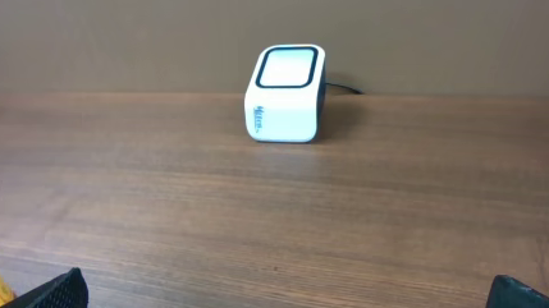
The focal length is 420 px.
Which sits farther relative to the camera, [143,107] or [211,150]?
[143,107]

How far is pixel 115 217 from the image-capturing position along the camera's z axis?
428mm

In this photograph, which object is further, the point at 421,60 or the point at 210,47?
the point at 210,47

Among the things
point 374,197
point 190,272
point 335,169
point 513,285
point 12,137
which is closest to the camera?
point 513,285

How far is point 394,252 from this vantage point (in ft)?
1.12

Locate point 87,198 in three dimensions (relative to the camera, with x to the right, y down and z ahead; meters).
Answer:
(-0.207, 0.049, 0.466)

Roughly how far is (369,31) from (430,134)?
17.7 centimetres

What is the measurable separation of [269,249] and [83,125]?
0.43 m

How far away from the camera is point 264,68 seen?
0.55 m

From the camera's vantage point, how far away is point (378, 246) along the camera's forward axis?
34.9cm

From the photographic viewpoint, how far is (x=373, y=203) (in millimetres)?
398

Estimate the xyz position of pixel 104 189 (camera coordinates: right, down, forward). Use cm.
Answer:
(-19.3, 4.0, 47.8)

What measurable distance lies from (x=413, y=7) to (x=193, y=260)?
0.42 meters

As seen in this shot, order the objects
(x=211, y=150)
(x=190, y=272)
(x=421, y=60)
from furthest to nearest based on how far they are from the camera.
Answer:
1. (x=421, y=60)
2. (x=211, y=150)
3. (x=190, y=272)

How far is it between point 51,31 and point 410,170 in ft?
2.16

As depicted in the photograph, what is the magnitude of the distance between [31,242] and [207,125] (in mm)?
264

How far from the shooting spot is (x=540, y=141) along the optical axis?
0.46 metres

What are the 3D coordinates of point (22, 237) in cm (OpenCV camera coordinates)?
(-25.0, 8.2, 41.9)

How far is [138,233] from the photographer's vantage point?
400 mm

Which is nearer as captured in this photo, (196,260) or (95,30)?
(196,260)

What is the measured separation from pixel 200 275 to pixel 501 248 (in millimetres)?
244

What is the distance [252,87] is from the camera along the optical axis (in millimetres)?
524

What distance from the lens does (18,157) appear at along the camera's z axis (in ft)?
1.89
